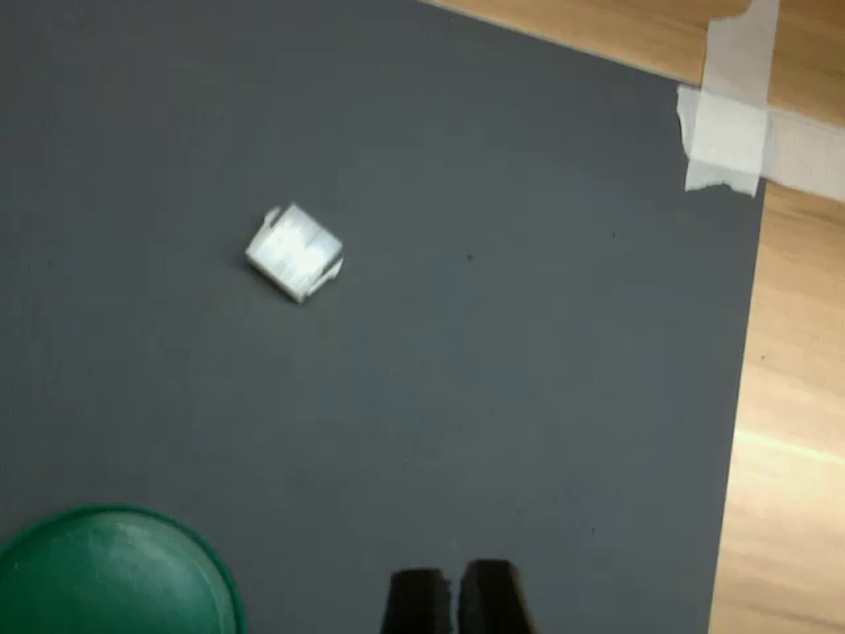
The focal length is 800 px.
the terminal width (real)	3 cm
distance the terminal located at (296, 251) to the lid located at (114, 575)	12 cm
